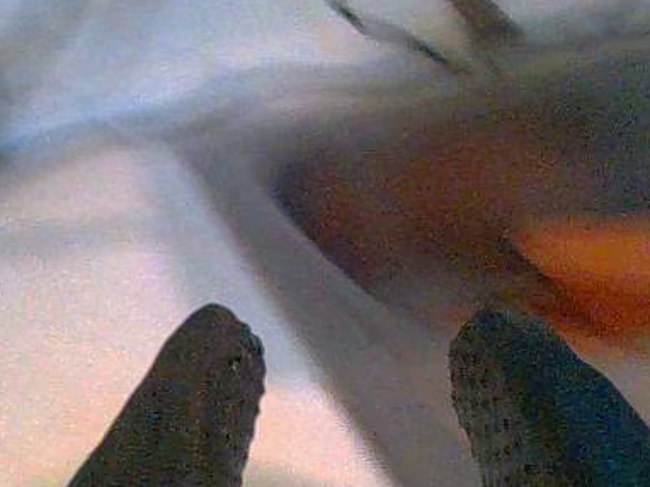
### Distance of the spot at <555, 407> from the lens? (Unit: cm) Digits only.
7.2

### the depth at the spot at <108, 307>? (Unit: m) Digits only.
0.291

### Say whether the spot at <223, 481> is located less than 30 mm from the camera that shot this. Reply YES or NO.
NO

